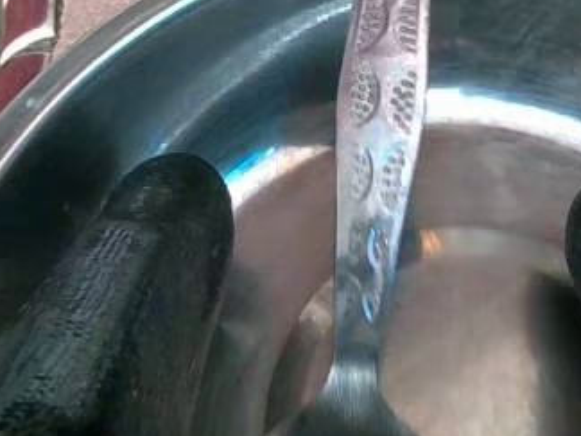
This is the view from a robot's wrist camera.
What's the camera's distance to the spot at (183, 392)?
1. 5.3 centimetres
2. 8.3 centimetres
2
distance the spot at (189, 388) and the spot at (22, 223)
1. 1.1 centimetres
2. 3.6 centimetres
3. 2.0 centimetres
2
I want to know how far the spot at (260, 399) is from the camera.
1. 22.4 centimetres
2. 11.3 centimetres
2
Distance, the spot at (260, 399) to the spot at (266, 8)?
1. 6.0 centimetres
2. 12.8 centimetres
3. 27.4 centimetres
1
